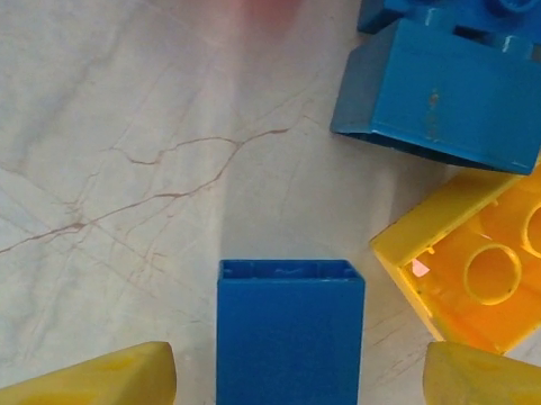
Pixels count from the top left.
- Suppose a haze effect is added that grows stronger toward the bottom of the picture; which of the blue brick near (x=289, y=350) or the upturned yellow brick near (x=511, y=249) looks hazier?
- The blue brick
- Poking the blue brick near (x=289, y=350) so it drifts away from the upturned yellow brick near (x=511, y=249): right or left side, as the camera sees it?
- Right
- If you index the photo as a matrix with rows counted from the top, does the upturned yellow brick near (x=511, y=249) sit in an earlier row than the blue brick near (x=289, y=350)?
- Yes
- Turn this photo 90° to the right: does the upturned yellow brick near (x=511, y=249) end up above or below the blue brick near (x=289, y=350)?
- Below
